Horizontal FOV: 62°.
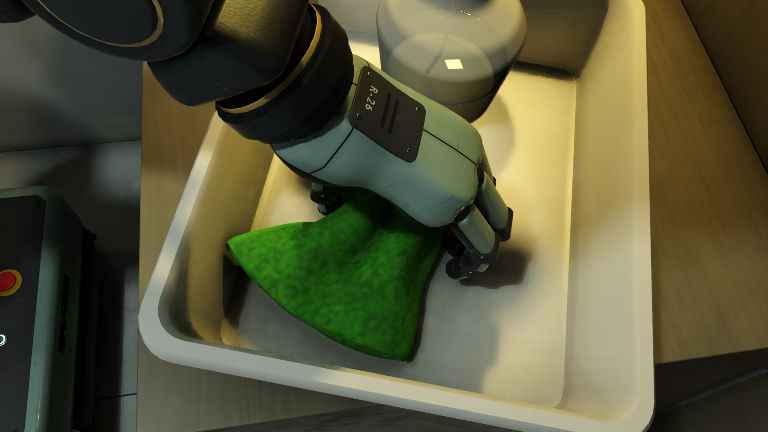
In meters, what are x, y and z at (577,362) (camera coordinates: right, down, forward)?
(0.117, 0.088, 0.383)

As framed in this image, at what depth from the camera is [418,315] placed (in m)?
0.405

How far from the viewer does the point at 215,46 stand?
22.7 centimetres

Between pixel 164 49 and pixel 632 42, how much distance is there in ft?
1.075

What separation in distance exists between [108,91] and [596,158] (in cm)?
118.6

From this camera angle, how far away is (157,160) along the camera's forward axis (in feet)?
1.470

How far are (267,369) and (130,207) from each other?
122.6cm

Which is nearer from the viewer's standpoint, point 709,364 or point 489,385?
point 489,385

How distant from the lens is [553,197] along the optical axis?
452 millimetres

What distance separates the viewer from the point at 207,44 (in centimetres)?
22.6

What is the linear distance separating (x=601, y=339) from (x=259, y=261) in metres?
0.204

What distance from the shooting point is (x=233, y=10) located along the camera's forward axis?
0.761 ft

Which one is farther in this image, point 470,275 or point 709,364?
point 709,364

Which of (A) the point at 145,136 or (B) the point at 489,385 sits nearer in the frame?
(B) the point at 489,385

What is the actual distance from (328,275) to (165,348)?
4.18 inches

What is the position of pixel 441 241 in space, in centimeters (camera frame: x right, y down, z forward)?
(3.8, 1.7, 41.9)

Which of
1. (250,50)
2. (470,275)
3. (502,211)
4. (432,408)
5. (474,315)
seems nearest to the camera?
(250,50)

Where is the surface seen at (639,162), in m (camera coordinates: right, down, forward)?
(0.155, -0.032, 0.385)

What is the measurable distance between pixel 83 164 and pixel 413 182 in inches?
53.87

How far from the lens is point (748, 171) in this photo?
47.8 centimetres

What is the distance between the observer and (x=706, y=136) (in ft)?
1.609

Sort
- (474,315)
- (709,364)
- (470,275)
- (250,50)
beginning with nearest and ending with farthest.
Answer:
(250,50) < (470,275) < (474,315) < (709,364)

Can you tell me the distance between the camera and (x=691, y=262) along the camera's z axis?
0.439m
